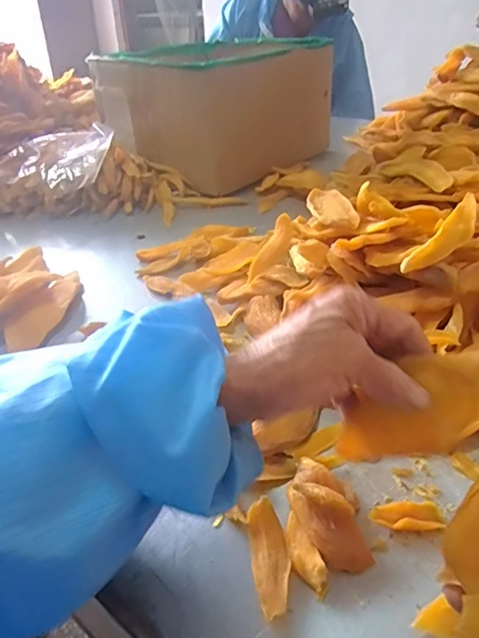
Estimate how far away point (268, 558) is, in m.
0.302
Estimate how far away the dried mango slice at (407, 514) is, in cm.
33.1
